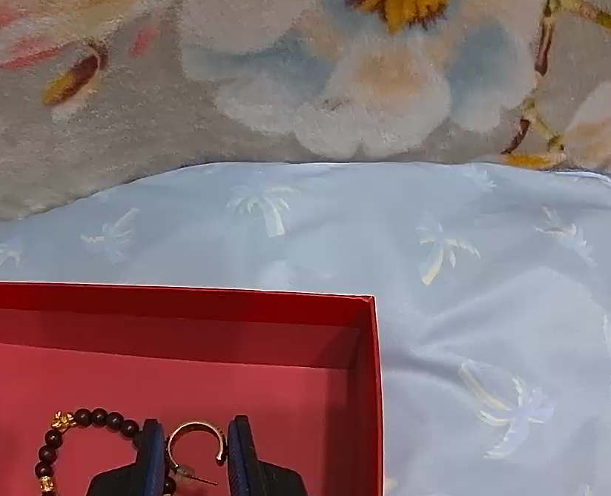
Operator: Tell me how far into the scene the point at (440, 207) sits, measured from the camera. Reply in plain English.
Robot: The point at (440, 207) appears at a camera distance of 26.6 centimetres.
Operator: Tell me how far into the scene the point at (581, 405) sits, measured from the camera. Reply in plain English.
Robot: The point at (581, 405) appears at a camera distance of 18.6 centimetres.
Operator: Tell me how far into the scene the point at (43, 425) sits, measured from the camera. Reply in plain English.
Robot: The point at (43, 425) appears at a camera distance of 17.4 centimetres.
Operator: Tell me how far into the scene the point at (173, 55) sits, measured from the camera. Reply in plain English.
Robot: The point at (173, 55) appears at a camera distance of 24.7 centimetres.
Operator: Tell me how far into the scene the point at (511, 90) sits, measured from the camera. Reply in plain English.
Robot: The point at (511, 90) appears at a camera distance of 28.3 centimetres.
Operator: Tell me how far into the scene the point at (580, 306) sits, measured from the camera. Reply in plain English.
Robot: The point at (580, 306) appears at a camera distance of 20.8 centimetres.
